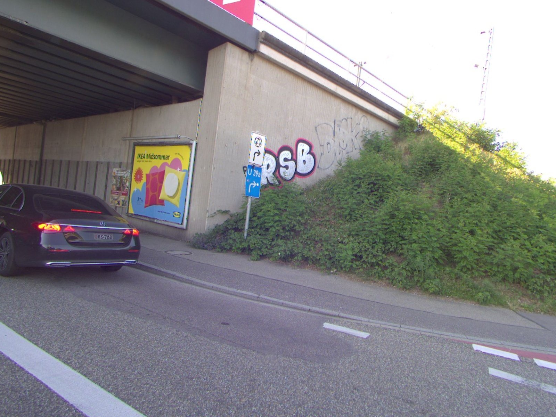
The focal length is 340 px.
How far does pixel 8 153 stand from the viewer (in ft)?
81.0

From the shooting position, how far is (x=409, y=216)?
28.6 ft

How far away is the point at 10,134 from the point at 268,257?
79.4 feet

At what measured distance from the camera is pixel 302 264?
8.73 meters

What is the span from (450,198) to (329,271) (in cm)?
443

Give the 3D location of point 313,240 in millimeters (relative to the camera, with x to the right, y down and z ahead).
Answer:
(1019, 882, 9641)

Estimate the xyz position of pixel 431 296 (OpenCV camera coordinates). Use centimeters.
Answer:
(336, 186, 728)

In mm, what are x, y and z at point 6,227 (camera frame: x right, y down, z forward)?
(-4145, 281, 5520)

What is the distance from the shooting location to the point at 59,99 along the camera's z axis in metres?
16.4

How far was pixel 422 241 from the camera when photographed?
26.8ft

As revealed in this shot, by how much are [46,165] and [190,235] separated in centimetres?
1357

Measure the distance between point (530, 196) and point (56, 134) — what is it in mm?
21673

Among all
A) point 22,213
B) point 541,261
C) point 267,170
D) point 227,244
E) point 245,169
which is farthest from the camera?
point 267,170

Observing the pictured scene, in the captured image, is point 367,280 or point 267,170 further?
point 267,170

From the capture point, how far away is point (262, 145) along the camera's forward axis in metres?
10.3

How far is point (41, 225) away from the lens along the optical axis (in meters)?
5.39

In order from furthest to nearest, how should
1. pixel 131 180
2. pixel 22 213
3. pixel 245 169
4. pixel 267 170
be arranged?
pixel 131 180, pixel 267 170, pixel 245 169, pixel 22 213

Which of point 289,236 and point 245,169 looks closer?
point 289,236

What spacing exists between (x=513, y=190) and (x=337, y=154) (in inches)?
259

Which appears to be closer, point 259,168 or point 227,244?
point 227,244

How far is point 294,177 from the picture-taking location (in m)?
12.8

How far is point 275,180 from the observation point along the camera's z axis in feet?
40.1

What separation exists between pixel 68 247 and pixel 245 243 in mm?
4908
